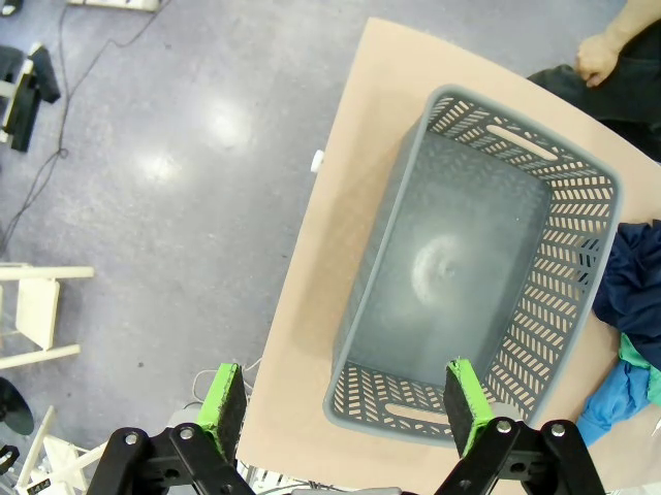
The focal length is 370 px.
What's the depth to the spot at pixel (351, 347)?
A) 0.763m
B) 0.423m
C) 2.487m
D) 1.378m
B)
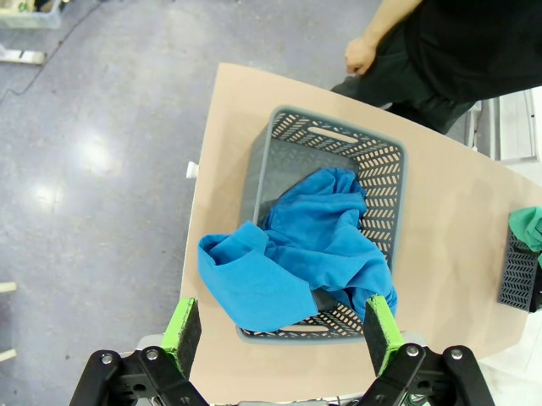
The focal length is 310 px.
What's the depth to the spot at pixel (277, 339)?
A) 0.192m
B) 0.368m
B)
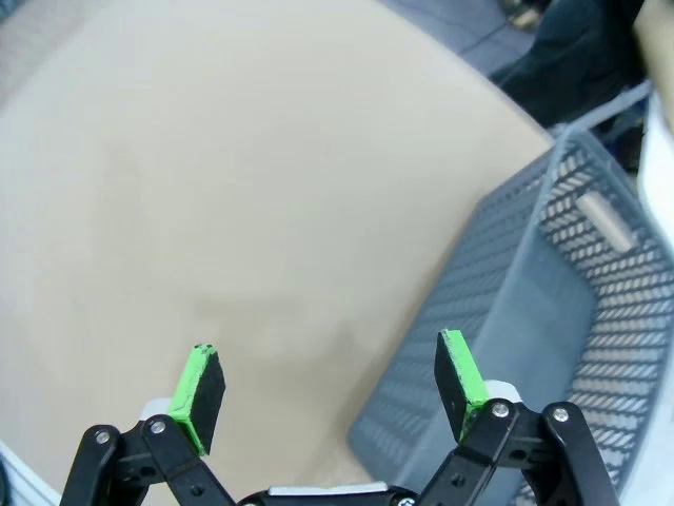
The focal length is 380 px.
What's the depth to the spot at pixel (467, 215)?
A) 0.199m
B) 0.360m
B)
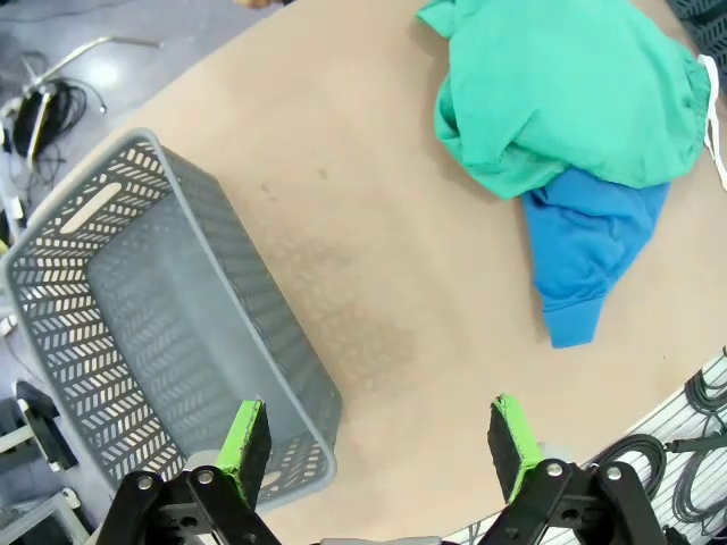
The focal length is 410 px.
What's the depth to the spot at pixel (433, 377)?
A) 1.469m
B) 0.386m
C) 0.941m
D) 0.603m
B)
